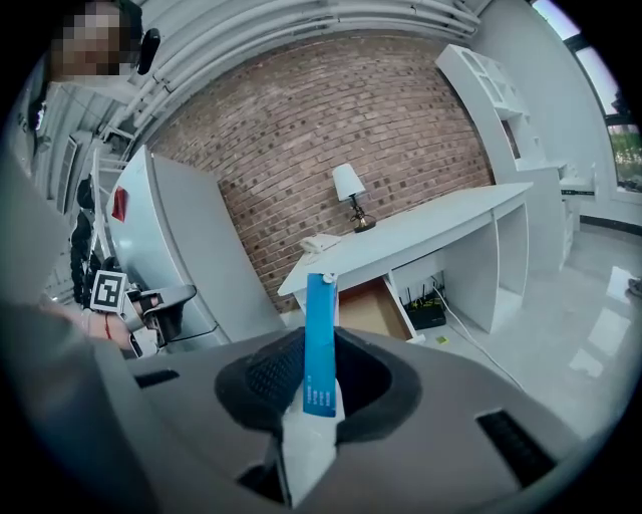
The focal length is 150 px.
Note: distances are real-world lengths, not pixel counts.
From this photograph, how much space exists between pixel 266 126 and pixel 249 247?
85.2 centimetres

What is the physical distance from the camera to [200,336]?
0.470m

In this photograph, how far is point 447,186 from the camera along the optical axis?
856 mm

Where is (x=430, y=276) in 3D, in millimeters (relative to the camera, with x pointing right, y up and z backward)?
(764, -151, -908)

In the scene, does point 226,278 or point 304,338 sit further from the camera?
point 226,278

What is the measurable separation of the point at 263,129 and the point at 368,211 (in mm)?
914

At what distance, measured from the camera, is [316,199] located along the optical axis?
36.52 inches

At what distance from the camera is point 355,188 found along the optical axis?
0.743 metres

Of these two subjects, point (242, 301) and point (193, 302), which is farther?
point (242, 301)

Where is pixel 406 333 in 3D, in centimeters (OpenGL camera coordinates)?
(24.9, -22.8, -37.3)

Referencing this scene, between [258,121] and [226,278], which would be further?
[258,121]

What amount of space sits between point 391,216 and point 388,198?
4.73 inches

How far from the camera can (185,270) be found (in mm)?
452

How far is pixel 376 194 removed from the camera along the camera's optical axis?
2.969 ft

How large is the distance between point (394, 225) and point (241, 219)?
95.7 centimetres

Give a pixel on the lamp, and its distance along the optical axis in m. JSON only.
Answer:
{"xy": [347, 187], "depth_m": 0.750}

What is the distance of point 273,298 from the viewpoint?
1098 millimetres

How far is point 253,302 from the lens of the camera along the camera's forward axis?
81.5 centimetres
